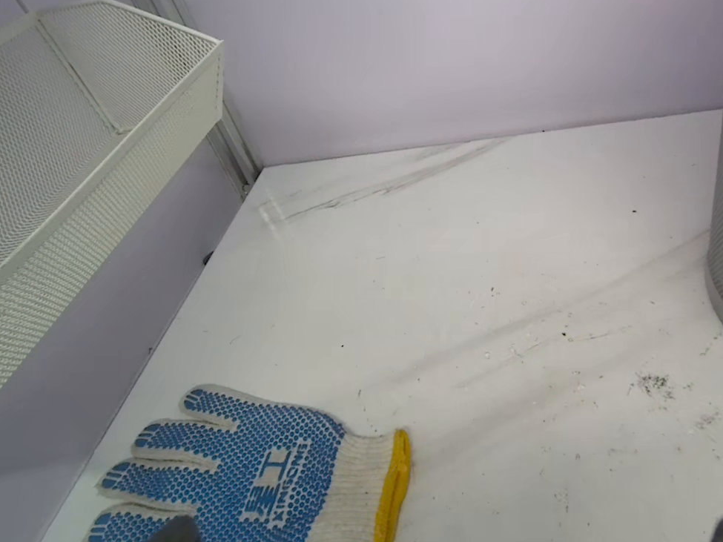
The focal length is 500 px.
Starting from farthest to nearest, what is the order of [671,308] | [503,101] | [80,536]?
1. [503,101]
2. [80,536]
3. [671,308]

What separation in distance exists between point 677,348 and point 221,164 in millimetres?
547

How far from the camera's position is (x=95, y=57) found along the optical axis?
0.430 metres

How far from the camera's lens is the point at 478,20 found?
1.653 feet

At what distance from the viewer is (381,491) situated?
1.008 feet

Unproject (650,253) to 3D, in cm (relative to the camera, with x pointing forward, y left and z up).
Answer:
(36.4, -23.1, 1.3)

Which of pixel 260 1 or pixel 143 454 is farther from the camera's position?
pixel 260 1

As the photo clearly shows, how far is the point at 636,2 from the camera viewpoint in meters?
0.446

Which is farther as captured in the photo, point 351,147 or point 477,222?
point 351,147

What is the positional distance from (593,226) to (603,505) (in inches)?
8.85

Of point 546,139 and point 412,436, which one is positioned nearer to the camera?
point 412,436

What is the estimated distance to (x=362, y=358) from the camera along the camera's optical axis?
0.396m

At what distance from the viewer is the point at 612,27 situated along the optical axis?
0.466 m

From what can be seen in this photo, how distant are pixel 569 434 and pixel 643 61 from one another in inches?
15.41

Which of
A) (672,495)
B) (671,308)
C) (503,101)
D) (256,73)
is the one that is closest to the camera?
(672,495)

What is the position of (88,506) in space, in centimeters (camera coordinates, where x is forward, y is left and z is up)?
(39.0, 18.0, -15.0)

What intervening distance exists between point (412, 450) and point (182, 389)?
8.13 inches

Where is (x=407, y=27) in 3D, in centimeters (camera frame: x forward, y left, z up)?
(53.1, -5.2, 24.3)

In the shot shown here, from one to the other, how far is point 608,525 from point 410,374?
16.2 cm

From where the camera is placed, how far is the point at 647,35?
0.461 m

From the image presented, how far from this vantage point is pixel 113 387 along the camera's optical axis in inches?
18.91

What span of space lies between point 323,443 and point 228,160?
1.397 ft

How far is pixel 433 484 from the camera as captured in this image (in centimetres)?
30.8
